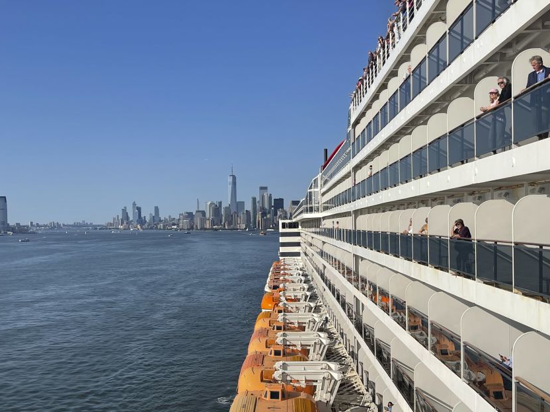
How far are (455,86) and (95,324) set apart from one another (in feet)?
151

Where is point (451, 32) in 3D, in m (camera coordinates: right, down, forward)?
(4.30, -4.24, 12.34)

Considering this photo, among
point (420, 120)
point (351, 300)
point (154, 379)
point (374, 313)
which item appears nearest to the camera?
point (420, 120)

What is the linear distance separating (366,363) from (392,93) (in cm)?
1232

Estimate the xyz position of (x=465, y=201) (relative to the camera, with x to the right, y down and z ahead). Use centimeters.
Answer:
(538, -14, 1432)

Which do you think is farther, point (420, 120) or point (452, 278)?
point (420, 120)

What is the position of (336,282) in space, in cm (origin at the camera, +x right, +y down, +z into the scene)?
(413, 518, 3390)

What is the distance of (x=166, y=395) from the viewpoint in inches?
1234

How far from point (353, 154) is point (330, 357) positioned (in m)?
12.3

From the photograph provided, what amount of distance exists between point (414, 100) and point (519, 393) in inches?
354

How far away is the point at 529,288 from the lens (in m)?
8.36

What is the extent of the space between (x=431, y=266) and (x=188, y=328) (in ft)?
125

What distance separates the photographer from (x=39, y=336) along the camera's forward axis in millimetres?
45397

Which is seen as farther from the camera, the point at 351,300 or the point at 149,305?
the point at 149,305

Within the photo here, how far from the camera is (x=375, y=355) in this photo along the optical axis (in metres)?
19.9

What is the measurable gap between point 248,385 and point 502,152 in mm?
18324

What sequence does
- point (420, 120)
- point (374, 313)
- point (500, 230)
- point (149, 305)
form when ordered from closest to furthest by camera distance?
1. point (500, 230)
2. point (420, 120)
3. point (374, 313)
4. point (149, 305)

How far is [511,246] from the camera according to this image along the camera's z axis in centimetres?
884

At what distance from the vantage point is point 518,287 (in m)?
8.63

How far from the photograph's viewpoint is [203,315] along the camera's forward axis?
54.4 m

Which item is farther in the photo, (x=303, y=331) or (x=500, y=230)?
(x=303, y=331)

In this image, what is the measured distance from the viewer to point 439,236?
13.1m

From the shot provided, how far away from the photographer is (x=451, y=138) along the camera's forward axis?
1214 centimetres
